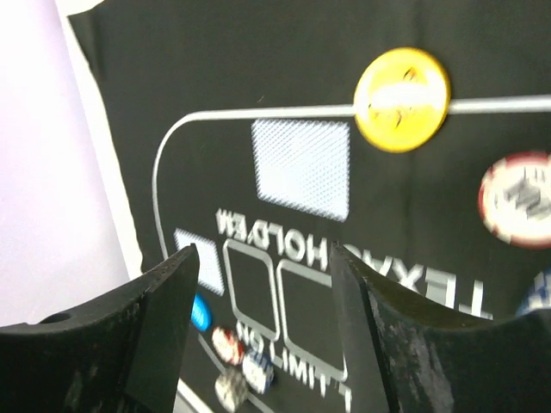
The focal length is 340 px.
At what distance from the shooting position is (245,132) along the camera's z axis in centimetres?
27.5

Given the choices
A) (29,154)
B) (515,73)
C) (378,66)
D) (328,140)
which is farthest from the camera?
(29,154)

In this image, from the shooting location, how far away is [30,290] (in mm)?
564

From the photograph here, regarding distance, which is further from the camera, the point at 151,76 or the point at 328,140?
the point at 151,76

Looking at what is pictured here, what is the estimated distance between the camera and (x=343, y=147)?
0.214 meters

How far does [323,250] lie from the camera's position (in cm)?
25.4

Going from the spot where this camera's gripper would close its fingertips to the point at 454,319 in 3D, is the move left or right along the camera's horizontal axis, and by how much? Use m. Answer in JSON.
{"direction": "right", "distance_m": 0.042}

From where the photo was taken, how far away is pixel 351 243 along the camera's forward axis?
9.17 inches

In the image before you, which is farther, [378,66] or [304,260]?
[304,260]

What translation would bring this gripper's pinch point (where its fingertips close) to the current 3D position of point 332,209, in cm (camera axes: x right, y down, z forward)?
(4.4, -1.9, 8.7)

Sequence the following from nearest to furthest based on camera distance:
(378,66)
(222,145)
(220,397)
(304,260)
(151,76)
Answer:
(378,66), (304,260), (222,145), (151,76), (220,397)

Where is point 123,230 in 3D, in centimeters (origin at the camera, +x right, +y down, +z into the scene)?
(-26.2, 3.7, 57.0)

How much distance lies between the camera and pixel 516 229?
154 millimetres

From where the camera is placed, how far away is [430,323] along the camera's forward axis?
6.5cm

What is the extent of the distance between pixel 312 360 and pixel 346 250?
0.210 metres

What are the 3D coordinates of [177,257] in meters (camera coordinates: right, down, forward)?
(-0.038, 0.019, 0.128)

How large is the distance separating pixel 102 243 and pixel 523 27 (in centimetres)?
67.5

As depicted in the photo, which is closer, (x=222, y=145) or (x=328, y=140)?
(x=328, y=140)

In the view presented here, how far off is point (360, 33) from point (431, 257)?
0.133 meters

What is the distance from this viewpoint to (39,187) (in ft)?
1.789

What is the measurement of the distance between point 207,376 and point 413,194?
1.462ft

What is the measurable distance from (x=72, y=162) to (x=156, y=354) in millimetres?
584

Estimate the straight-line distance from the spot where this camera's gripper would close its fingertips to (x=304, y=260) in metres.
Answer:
0.128

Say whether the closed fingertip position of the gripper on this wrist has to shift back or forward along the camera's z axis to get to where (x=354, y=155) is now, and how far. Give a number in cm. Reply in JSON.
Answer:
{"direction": "forward", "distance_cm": 6.1}

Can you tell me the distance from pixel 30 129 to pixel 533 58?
0.628m

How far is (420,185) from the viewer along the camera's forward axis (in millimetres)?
187

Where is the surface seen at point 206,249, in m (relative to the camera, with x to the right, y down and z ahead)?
(-0.081, 0.047, 0.385)
